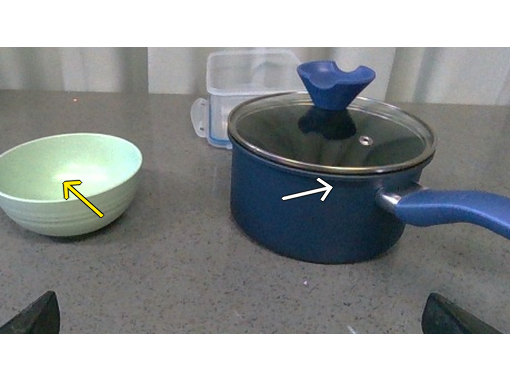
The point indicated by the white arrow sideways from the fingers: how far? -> 8.8 cm right.
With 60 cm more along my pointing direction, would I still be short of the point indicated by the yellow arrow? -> Nope.
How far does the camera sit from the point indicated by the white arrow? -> Roughly 31.8 cm.
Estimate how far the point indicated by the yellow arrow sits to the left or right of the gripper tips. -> 14.2 cm left.
